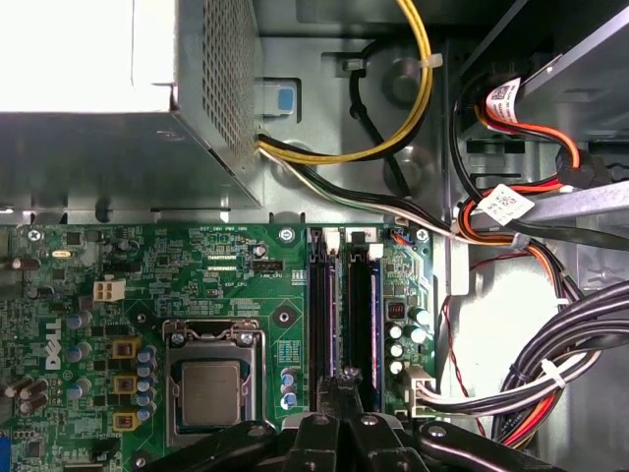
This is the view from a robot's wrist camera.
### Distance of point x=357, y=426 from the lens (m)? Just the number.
0.103

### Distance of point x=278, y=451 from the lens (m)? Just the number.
0.095

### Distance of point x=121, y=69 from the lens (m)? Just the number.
0.067

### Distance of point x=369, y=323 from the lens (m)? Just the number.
0.198

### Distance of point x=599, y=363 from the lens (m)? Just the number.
0.228

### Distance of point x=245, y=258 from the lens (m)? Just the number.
0.207

